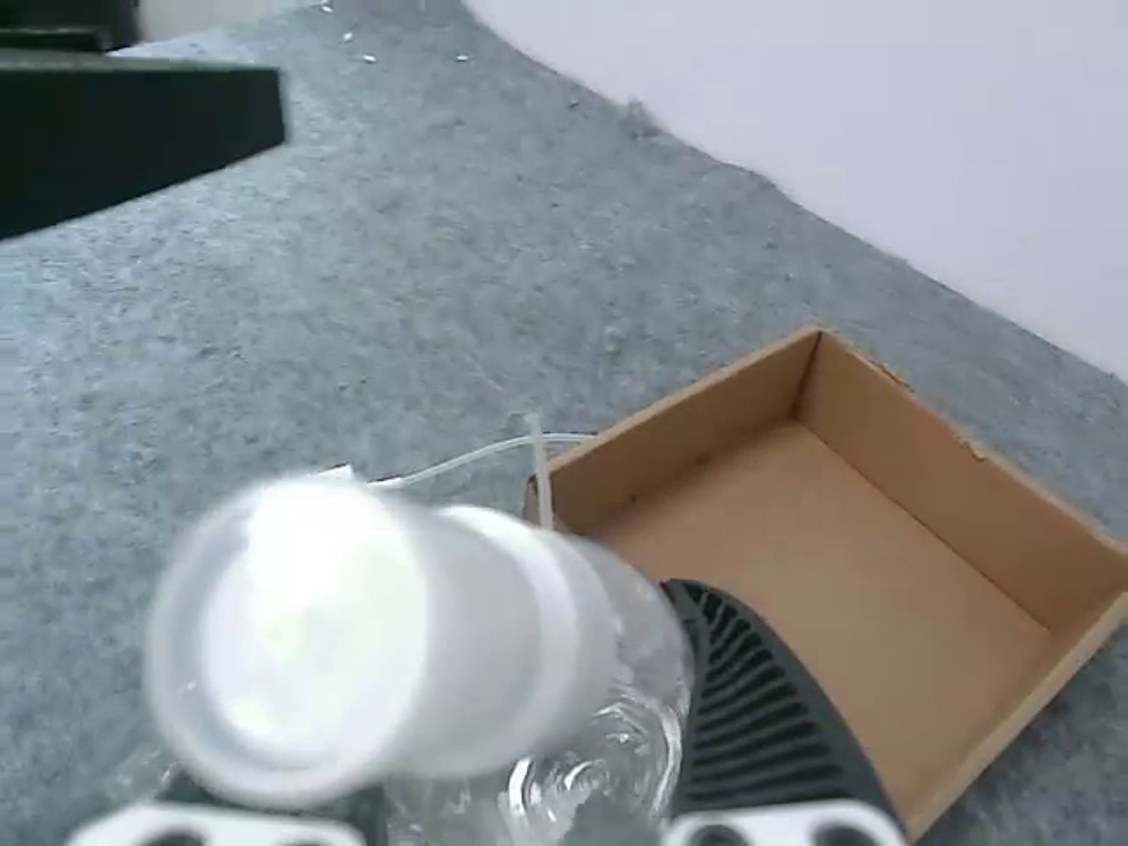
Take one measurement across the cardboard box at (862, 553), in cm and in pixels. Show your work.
Real size ≈ 15.6 cm
Opposite edges: (681, 392), (1039, 710)
Apparent size = √((1039 − 681)² + (710 − 392)²) = 479 px
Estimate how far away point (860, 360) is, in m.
0.33
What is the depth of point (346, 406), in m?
0.35
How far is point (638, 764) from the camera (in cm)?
9.9
